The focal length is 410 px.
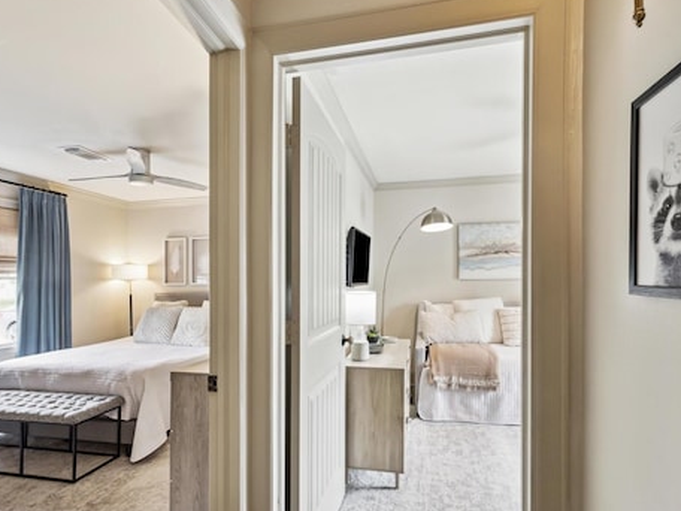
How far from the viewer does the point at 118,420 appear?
9.75 feet

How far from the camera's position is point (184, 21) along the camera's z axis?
1258mm

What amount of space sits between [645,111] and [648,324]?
0.43 meters

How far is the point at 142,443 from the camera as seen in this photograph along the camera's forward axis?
9.65ft

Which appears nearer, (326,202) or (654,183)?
(654,183)

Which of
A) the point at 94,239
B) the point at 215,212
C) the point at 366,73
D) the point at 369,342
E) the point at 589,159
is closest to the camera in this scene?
the point at 589,159

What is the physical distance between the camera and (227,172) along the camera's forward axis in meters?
1.37

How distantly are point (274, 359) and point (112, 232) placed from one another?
493cm

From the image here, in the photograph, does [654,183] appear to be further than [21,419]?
No

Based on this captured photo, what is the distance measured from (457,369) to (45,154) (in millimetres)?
4175

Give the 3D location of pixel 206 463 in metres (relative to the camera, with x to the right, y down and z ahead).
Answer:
(-0.66, 1.03, 1.96)

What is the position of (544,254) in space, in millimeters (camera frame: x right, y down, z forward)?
(601, 0, 1217)

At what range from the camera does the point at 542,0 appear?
1.22 m

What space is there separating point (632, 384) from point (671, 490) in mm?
212

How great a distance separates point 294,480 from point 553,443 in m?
0.96

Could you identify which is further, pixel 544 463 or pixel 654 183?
pixel 544 463

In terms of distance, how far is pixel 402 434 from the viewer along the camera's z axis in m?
2.41

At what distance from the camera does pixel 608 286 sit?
40.1 inches

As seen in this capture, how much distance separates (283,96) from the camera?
58.6 inches

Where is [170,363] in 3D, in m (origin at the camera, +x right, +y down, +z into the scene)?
(-1.43, 0.92, 3.39)

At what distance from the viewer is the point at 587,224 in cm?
115

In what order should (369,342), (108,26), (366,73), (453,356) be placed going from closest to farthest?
1. (108,26)
2. (366,73)
3. (369,342)
4. (453,356)

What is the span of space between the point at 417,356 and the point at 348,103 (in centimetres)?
254
